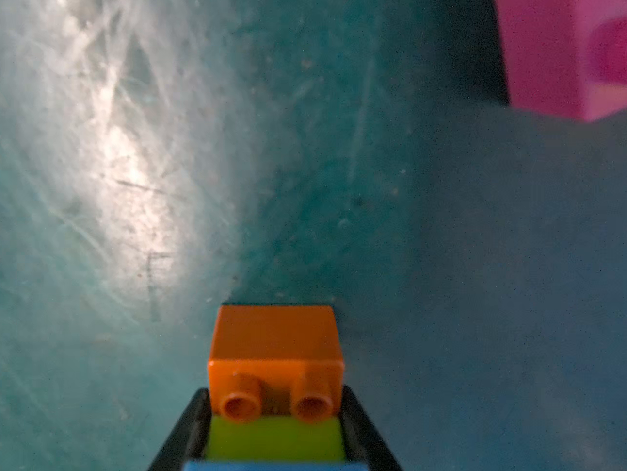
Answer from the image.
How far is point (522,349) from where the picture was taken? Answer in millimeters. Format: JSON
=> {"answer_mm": 109}
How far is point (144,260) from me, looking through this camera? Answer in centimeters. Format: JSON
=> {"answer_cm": 8.0}
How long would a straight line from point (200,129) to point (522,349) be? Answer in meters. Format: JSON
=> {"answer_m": 0.109}
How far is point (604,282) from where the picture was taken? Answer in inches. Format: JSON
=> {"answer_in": 4.0}
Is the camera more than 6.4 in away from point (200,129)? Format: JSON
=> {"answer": false}
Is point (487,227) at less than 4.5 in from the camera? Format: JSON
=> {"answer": true}
